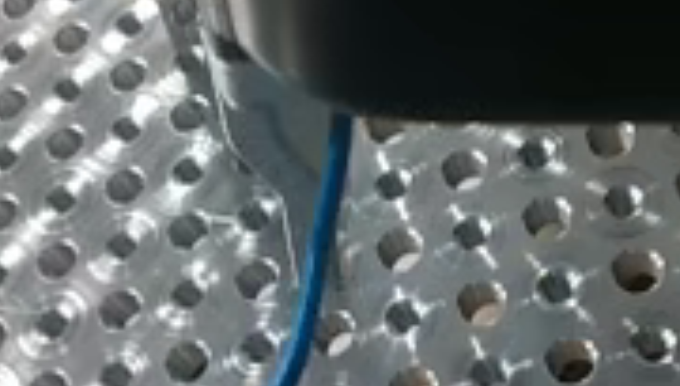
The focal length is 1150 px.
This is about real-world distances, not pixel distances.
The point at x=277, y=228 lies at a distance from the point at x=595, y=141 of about 6.4 centimetres.
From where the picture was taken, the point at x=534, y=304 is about 20.0 centimetres away.
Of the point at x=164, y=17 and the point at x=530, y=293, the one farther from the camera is the point at x=164, y=17.
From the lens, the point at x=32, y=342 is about 23.2 centimetres away.
